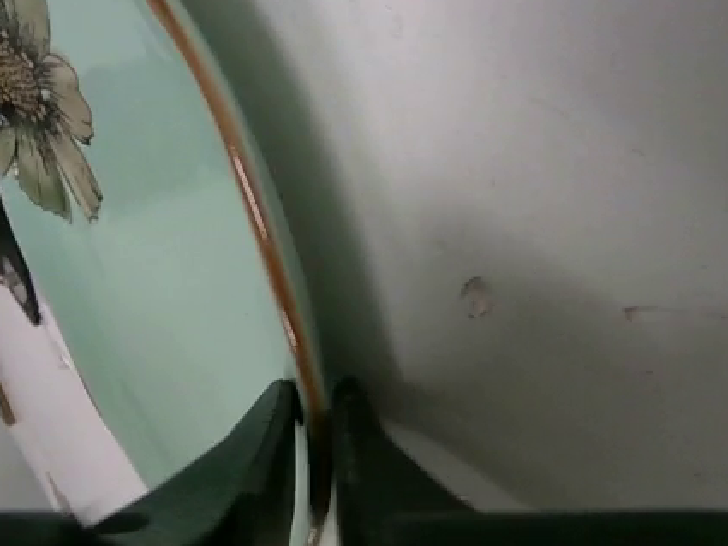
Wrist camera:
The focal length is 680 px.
Point (542, 93) is at a depth of 83mm.
The Euclidean distance from point (47, 355) to point (364, 286) measures 388mm.
Straight-line distance, point (530, 509) to point (485, 425): 17mm.
From the viewpoint of this photo, point (132, 303) is 220mm away.
Out of point (364, 286) and point (47, 355), closest to the camera is point (364, 286).
Straight-line distance, point (542, 93) to point (132, 303): 171mm.
From the viewpoint of this photo, point (268, 199) is 122mm away.
